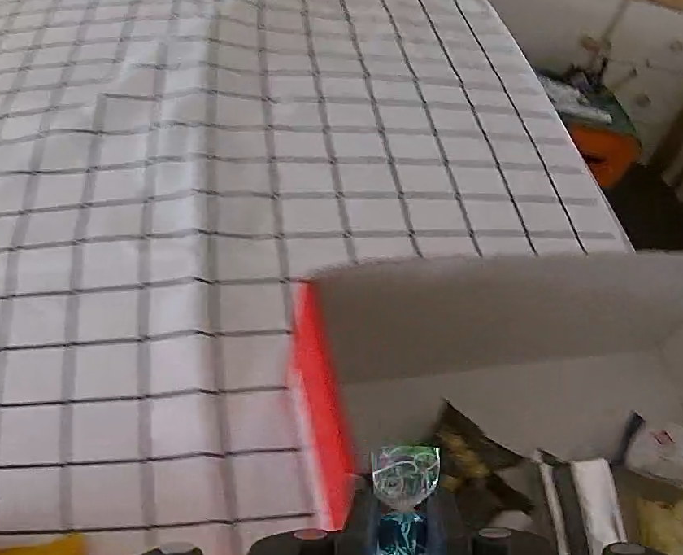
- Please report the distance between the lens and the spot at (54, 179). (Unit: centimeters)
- It's roughly 42.0 centimeters from the lens.
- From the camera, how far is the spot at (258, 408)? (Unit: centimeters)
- Roughly 34.0 centimeters.
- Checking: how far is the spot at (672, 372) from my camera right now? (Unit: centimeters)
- Somewhere near 39.2 centimeters.
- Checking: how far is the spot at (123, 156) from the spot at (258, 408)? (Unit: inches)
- That's roughly 9.0 inches.
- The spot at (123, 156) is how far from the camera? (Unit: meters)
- I'd say 0.441 meters.
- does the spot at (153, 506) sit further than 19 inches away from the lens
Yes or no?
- no
